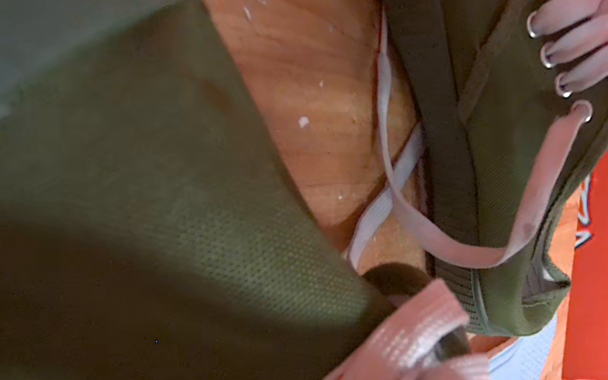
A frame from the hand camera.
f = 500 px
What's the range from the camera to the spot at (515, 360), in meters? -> 0.38 m.
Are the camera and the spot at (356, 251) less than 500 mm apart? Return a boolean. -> True
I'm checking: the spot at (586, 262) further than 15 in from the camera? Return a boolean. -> True
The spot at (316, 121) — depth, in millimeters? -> 190 mm.
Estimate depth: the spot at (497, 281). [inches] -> 9 in.
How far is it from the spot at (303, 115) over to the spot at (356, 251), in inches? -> 2 in.
